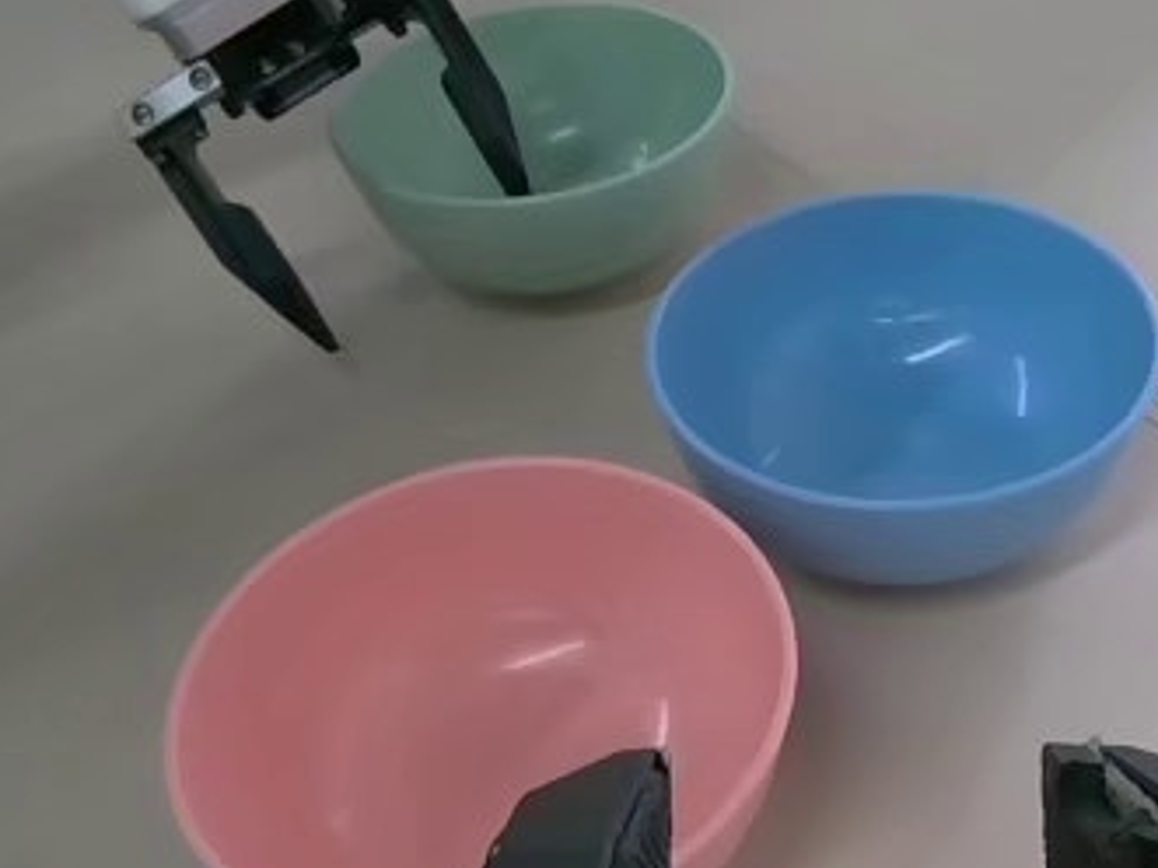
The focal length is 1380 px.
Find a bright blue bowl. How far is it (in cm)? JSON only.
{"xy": [904, 379], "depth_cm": 40.1}
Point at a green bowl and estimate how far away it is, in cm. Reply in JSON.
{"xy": [617, 89], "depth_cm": 50.0}
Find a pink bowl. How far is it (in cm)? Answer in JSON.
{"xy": [491, 624], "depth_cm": 33.5}
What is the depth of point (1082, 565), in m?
0.371
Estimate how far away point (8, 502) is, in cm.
42.0
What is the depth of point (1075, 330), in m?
0.386
